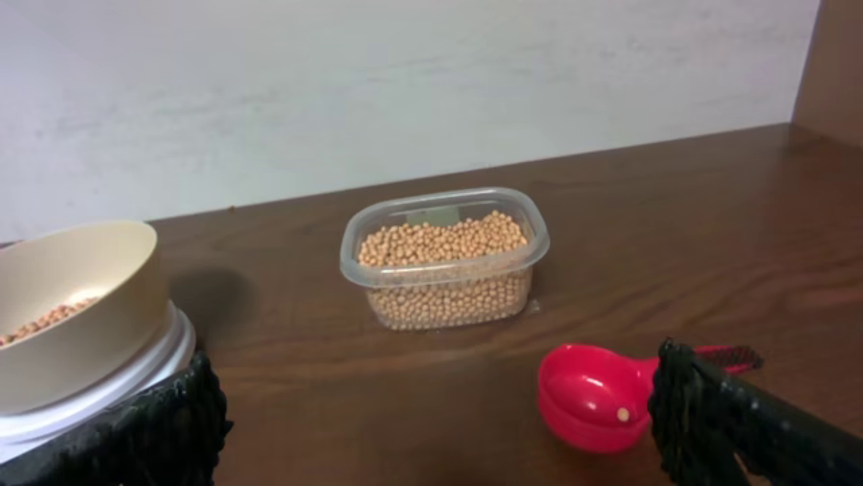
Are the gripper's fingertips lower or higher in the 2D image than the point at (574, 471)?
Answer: Higher.
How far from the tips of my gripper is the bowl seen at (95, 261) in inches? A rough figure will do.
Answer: 16 inches.
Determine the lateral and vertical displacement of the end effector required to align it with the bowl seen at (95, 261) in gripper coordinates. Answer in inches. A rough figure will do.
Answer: 11 inches to the left; 4 inches down.
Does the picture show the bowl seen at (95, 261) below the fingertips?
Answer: No.
